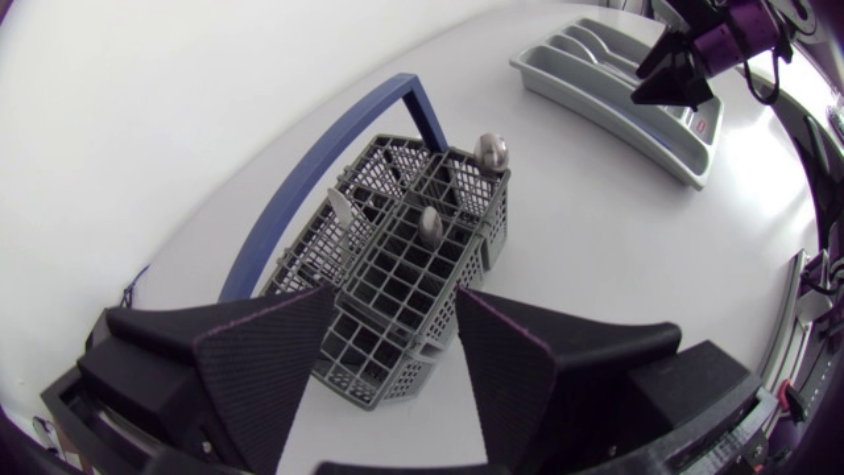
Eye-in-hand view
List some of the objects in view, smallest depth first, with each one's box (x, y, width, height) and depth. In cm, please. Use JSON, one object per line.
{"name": "metal spoon", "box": [418, 206, 26, 45], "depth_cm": 20.7}
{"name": "metal spoon", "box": [473, 133, 36, 40], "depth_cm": 22.6}
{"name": "gray plastic cutlery tray", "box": [510, 18, 213, 172], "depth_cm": 37.5}

